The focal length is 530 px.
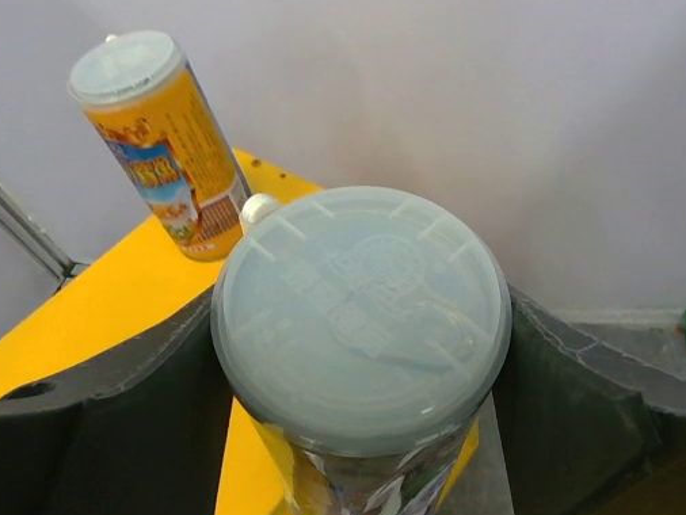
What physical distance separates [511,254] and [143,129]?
1.476ft

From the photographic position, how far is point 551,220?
21.91 inches

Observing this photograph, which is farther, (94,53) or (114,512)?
(94,53)

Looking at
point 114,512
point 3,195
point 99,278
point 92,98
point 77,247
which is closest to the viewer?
point 114,512

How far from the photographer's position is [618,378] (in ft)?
0.257

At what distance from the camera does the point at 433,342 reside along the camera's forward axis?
111mm

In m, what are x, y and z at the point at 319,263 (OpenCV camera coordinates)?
(-0.005, 0.001, 0.121)

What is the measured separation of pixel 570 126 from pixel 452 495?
40.1 centimetres

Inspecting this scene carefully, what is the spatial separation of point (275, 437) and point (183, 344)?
0.095 ft

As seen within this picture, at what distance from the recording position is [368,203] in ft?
0.431

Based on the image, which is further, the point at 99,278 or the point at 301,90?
the point at 301,90

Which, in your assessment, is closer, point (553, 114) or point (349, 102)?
point (553, 114)

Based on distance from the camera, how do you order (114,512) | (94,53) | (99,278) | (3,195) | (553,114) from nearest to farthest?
(114,512), (94,53), (99,278), (553,114), (3,195)

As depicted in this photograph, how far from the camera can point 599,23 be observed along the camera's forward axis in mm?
382

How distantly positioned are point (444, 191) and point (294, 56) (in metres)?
0.207

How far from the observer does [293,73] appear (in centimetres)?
48.9

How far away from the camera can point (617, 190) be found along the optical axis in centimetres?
50.5

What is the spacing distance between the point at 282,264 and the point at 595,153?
44.4 cm

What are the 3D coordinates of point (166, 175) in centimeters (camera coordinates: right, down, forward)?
(-10.7, -5.0, 32.4)

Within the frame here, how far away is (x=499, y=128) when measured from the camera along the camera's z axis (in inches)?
18.83

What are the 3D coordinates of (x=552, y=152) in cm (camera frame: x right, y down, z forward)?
(19.8, -9.9, 48.7)

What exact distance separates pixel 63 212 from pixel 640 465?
0.900 m

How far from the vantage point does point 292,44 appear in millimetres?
464
